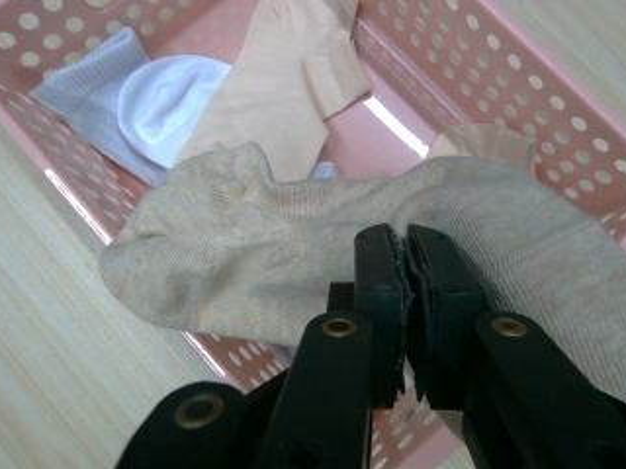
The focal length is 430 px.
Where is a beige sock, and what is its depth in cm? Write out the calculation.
Position in the image: (296, 79)
Opposite edges: (235, 64), (331, 114)
Span in pixels = sqrt((331 - 235)^2 + (114 - 64)^2) = 108 px
Real span ≈ 7.2 cm
Depth = focal length * real span / span in pixels = 430 * 7.2 / 108 = 28.7 cm
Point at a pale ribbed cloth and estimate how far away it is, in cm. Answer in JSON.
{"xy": [225, 258], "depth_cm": 14.9}
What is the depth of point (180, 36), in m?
0.285
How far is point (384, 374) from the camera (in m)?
0.079
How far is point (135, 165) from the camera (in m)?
0.265
